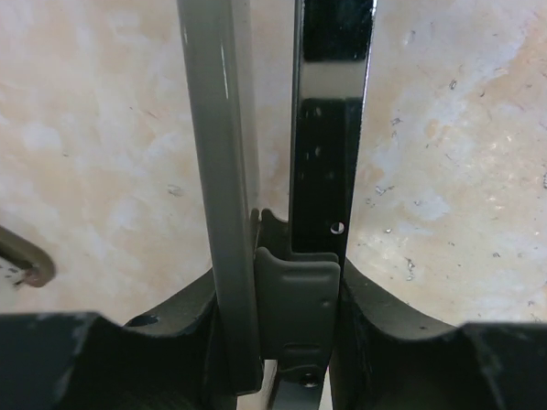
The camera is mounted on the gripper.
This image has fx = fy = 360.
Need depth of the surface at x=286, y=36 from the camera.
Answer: 12.9 cm.
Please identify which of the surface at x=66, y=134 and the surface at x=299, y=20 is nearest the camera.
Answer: The surface at x=299, y=20.
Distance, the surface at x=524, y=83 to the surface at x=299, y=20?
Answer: 9.0 cm.
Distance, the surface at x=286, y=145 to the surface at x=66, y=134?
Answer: 11.2 cm.
